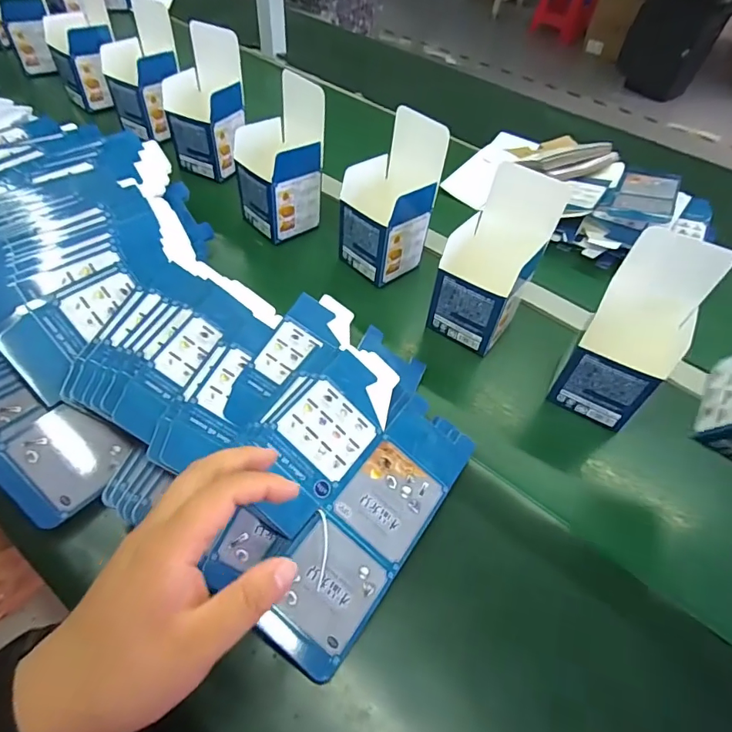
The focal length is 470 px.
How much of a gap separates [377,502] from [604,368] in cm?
25.6

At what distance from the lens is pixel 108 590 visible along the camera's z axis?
0.23 meters

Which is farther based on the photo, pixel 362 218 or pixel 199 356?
pixel 362 218

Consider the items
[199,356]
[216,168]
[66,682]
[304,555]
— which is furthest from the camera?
[216,168]

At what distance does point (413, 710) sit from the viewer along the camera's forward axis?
1.103 feet

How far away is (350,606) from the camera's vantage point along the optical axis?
0.36m

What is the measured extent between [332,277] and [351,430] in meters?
0.28

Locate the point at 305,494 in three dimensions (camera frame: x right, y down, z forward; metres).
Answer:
(-0.050, 0.106, 0.385)

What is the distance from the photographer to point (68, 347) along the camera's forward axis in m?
0.41

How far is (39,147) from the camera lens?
1.859 feet

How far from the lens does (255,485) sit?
0.27 meters

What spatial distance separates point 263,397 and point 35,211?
0.952 ft

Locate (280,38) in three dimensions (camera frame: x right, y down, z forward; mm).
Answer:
(-189, -723, 1026)

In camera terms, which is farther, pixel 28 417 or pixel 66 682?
pixel 28 417

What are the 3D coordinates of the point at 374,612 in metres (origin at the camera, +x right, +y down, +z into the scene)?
(0.007, 0.193, 0.365)

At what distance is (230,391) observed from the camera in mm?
416

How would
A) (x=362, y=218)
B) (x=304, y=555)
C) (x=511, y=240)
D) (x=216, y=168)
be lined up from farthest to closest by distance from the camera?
(x=216, y=168), (x=362, y=218), (x=511, y=240), (x=304, y=555)

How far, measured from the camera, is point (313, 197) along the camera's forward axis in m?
0.64

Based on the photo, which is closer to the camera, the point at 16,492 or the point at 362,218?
the point at 16,492

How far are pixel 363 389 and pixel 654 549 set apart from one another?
36.1 cm

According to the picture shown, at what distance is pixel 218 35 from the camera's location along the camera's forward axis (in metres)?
0.65

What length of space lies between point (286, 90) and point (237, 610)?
0.60 metres

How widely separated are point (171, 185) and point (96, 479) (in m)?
0.39
